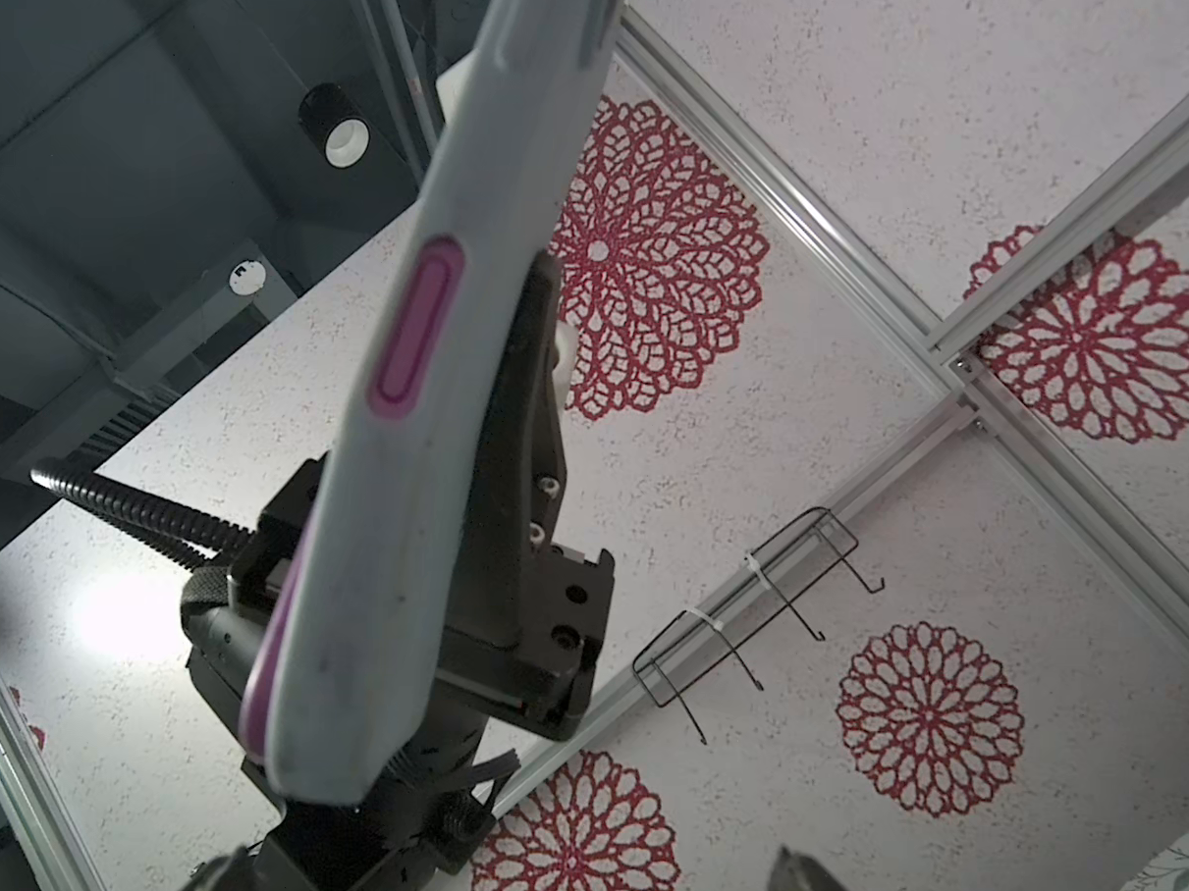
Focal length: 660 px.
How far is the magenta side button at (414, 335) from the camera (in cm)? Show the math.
Physical size ≈ 2.1 cm
Endpoints: (385, 415), (450, 238)
Size in pixels = √((450 - 385)² + (415 - 238)²) = 189 px
Distance = focal length × physical size / size in pixels = 660 × 2.1 / 189 = 7.3 cm
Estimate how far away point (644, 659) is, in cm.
65.8
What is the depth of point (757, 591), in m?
0.659
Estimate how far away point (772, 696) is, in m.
0.662
